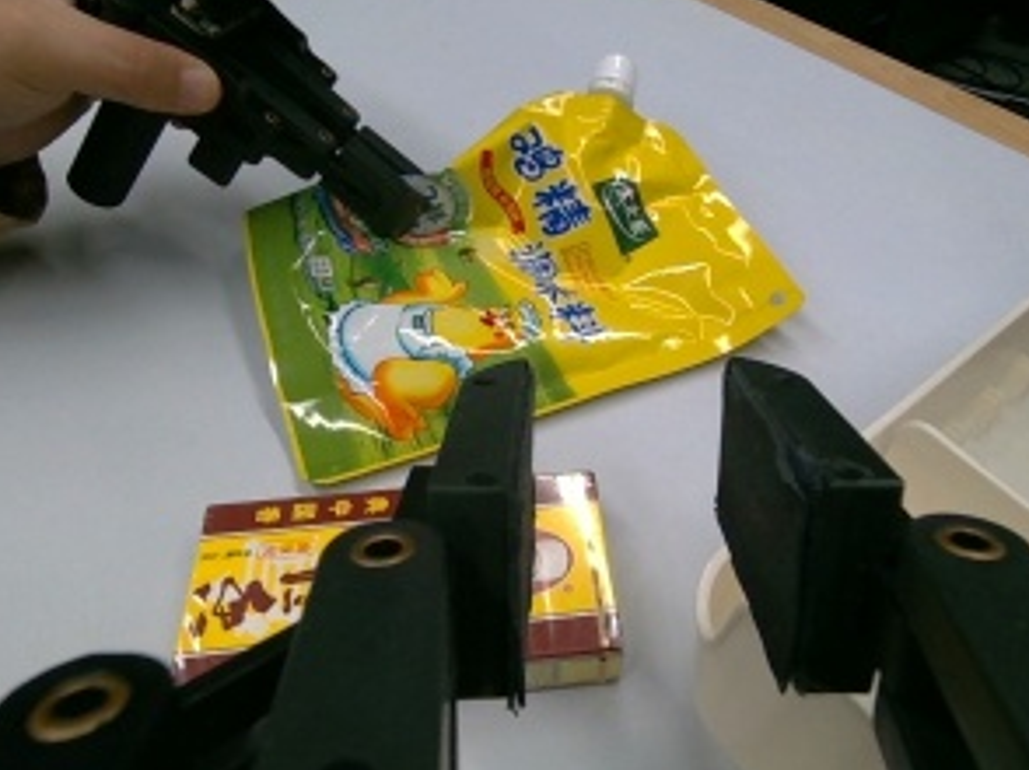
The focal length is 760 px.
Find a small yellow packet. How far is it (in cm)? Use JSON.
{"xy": [582, 264], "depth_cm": 32.6}
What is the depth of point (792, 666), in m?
0.080
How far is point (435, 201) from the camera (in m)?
0.323
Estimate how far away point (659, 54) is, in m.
0.479
